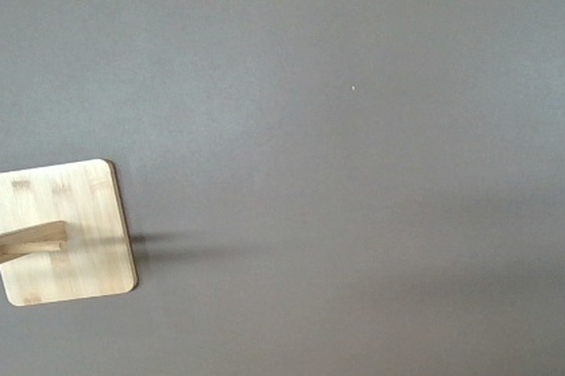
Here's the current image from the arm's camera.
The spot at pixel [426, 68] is 0 millimeters above the tabletop.
